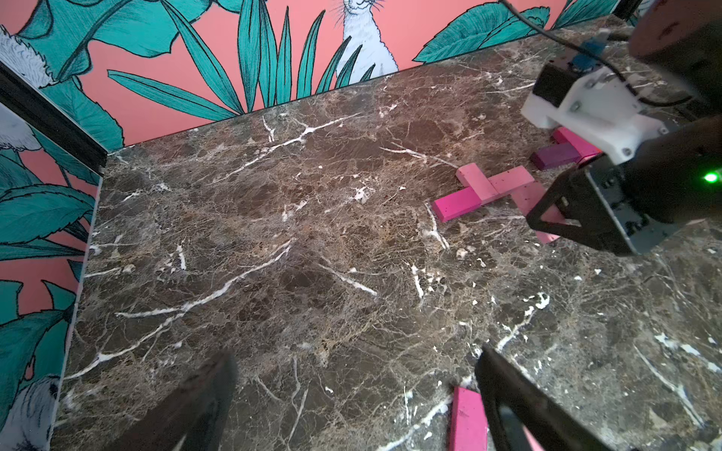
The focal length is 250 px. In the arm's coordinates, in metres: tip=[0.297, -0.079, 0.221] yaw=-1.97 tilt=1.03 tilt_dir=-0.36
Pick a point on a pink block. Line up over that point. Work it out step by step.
Pink block: at (462, 201)
Going straight down, the gripper lands at: (365, 378)
Offset right in the picture ~ 0.142 m
Offset up in the picture ~ 0.201 m
Picture right, in the arm's axes = (cos(yaw), sin(yaw)) = (cos(-1.97), sin(-1.97)) = (-0.389, -0.921)
Picture up, in the arm's axes = (-sin(yaw), cos(yaw)) = (0.921, -0.389)
Move = offset right * picture right + offset up * picture up = 0.142 * (-0.389, -0.921) + 0.201 * (0.921, -0.389) = (0.130, -0.209) m
Target = tip + move = (0.297, -0.079) + (0.130, -0.209) = (0.427, -0.288) m
Length of the move = sqrt(0.130**2 + (-0.209)**2) = 0.246 m
Lined up before the move (within 0.02 m)? 0.246 >= 0.02, so no
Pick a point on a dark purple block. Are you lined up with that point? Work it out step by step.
Dark purple block: at (555, 155)
Going straight down, the gripper lands at: (365, 378)
Offset right in the picture ~ 0.297 m
Offset up in the picture ~ 0.274 m
Picture right, in the arm's axes = (cos(yaw), sin(yaw)) = (cos(-1.97), sin(-1.97)) = (-0.389, -0.921)
Picture up, in the arm's axes = (-sin(yaw), cos(yaw)) = (0.921, -0.389)
Move = offset right * picture right + offset up * picture up = 0.297 * (-0.389, -0.921) + 0.274 * (0.921, -0.389) = (0.137, -0.380) m
Target = tip + move = (0.297, -0.079) + (0.137, -0.380) = (0.434, -0.459) m
Length of the move = sqrt(0.137**2 + (-0.380)**2) = 0.404 m
Lined up (within 0.02 m)? 0.404 >= 0.02, so no
